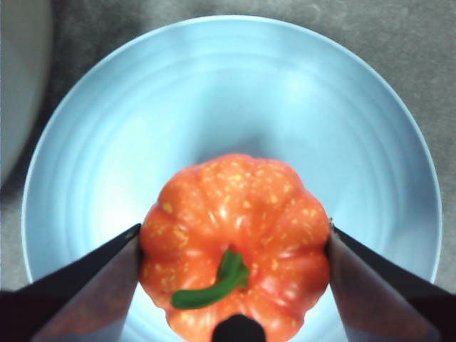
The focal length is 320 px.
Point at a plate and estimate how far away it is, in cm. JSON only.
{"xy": [200, 89], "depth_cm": 17.4}
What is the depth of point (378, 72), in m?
0.181
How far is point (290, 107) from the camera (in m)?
0.176
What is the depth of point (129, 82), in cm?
16.2
